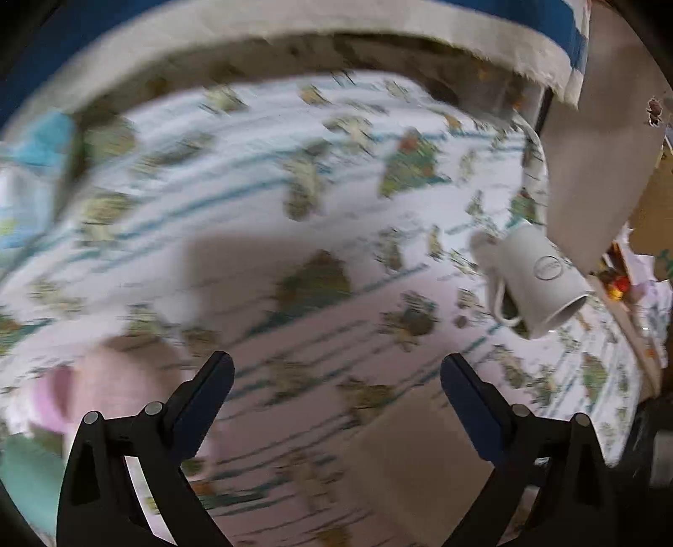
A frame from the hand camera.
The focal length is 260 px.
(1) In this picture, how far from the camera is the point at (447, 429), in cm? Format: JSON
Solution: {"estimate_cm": 17.0}
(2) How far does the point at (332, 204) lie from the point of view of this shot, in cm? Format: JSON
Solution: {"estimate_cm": 18.5}
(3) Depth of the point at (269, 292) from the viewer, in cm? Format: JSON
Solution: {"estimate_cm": 21.7}
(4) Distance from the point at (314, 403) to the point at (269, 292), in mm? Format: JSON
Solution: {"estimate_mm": 99}
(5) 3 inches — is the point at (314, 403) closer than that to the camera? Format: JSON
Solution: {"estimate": false}
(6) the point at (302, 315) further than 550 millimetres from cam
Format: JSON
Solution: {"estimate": false}
